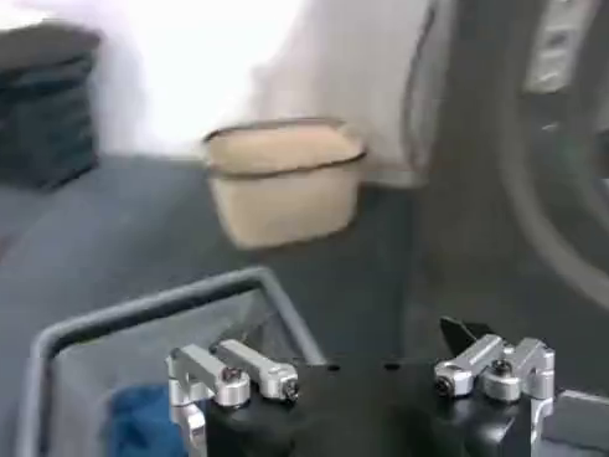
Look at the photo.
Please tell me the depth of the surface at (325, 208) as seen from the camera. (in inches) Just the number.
40.2
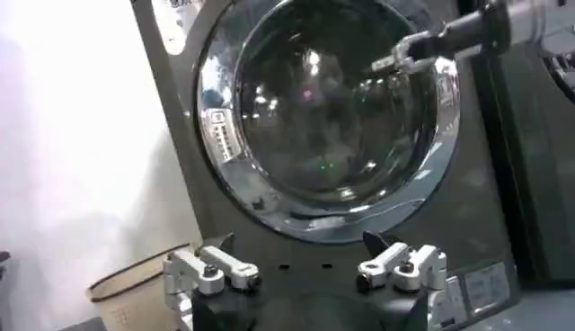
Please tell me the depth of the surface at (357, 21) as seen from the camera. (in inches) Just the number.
24.2
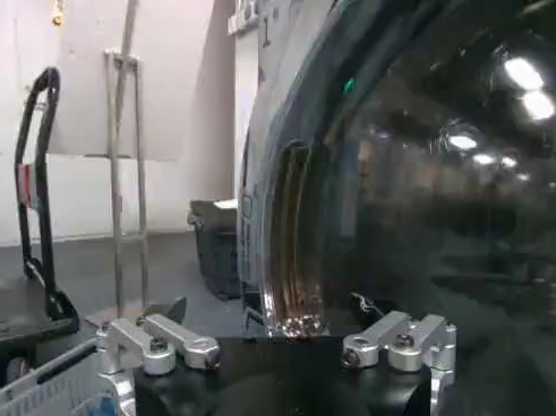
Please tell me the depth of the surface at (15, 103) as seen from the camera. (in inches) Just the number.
98.1
